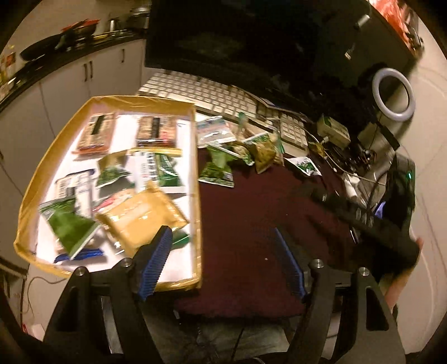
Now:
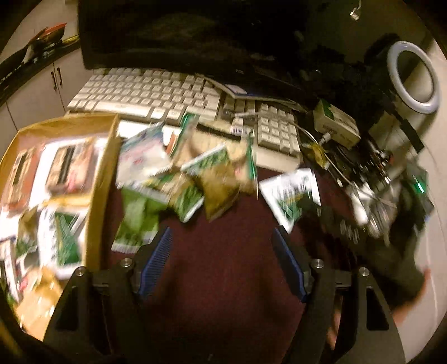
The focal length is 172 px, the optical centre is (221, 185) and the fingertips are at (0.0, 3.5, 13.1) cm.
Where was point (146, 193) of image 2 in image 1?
[225, 151]
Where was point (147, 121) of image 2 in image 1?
[210, 113]
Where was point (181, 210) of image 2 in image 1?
[247, 162]
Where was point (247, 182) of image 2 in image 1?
[278, 155]
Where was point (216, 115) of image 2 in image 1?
[255, 117]
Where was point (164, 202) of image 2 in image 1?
[236, 157]
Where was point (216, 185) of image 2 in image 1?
[265, 151]
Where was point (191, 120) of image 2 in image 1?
[243, 116]
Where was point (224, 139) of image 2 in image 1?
[263, 130]
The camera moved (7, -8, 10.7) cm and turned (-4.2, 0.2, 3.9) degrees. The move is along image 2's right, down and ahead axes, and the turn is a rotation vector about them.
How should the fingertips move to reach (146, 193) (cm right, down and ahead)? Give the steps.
Match in image 1: (225, 151)
Lens distortion: small
Corrected for the turn = (225, 151) rotated by (4.2, -0.2, -3.9) degrees = (222, 138)
Disparity in x = 222 − 146 = 76 px
Pixels from centre = 222 − 221 = 1 px
Depth = (focal length × move right − pixels from centre × move ahead) ÷ disparity = (172 × 7 − 1 × 10.7) ÷ 76 = (1204 − 10.7) ÷ 76 = 1193.3 ÷ 76 = 15.7 cm
Right of the camera ≈ -7.3 cm
Down from the camera ≈ 0.8 cm
From the fingertips = (right, down, depth) − fingertips = (-7.3, 0.8, 15.7) − (0.0, 3.5, 13.1) = (-7.3, -2.7, 2.6) cm
If I closed now, would that point be between the fingertips? no
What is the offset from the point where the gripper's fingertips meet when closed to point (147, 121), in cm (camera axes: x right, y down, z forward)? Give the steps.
Match in image 1: (210, 113)
Lens distortion: too large to triangulate
Estimated depth ≈ 21.8 cm
Right of the camera ≈ -10.6 cm
Down from the camera ≈ -9.0 cm
From the fingertips = (right, down, depth) − fingertips = (-10.6, -9.0, 21.8) − (0.0, 3.5, 13.1) = (-10.6, -12.5, 8.7) cm
If I closed now, would that point be between the fingertips? no
